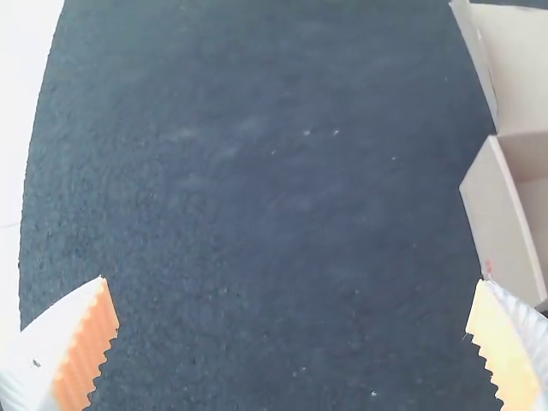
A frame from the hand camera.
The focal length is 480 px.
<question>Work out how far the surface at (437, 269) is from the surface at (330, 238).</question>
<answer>3.5 in</answer>
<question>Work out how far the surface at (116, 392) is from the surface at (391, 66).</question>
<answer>15.5 in</answer>
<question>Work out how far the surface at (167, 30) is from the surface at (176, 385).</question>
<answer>14.6 in</answer>
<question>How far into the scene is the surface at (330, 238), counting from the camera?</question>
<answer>14.8 in</answer>
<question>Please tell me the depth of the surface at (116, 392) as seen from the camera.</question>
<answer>12.9 in</answer>
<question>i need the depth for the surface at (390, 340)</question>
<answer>13.5 in</answer>
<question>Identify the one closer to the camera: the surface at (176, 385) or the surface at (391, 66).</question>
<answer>the surface at (176, 385)</answer>
